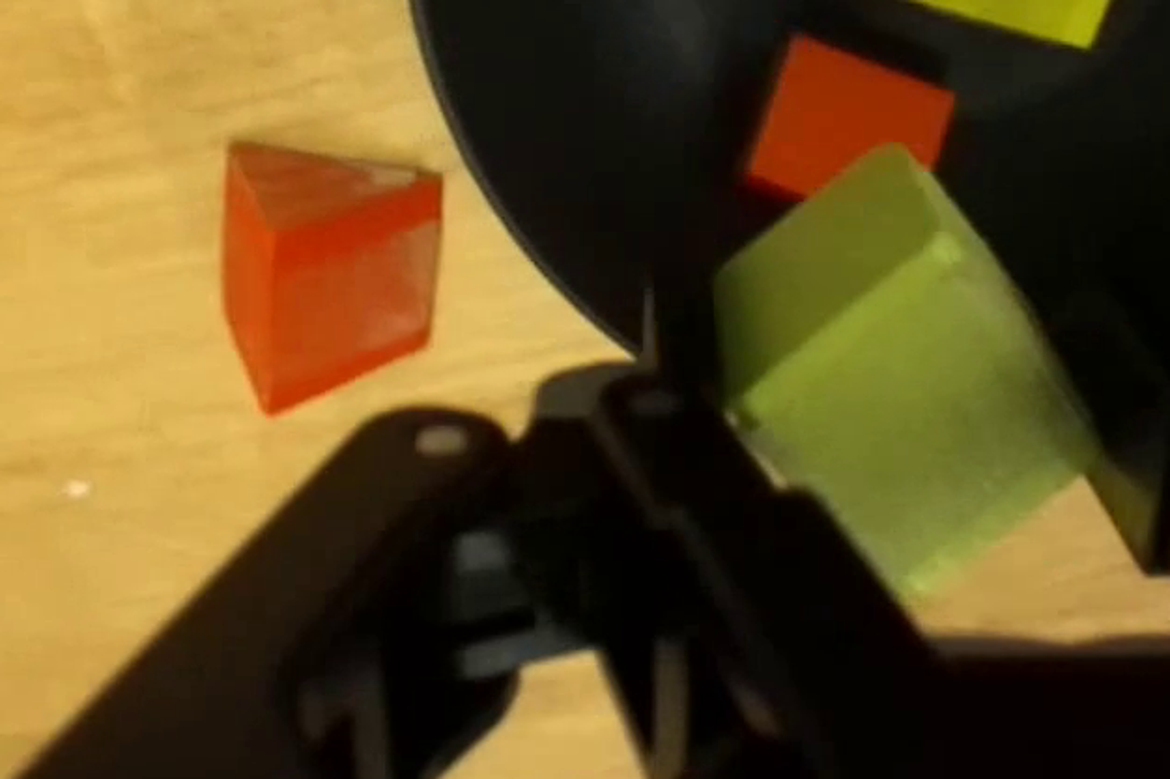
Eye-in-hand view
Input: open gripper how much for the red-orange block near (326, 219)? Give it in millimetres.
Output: about 42 millimetres
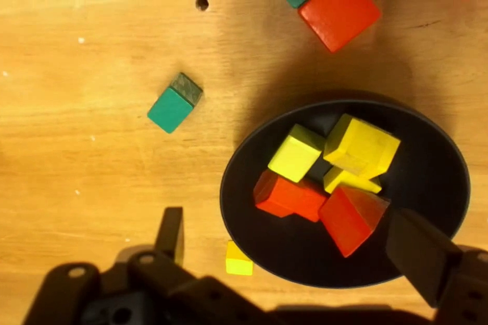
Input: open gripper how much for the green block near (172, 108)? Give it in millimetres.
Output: about 24 millimetres
